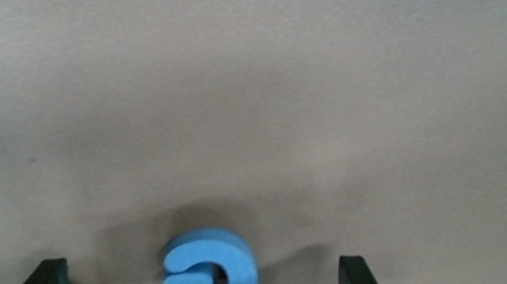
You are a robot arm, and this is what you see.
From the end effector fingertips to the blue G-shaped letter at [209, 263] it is 0.004 m.
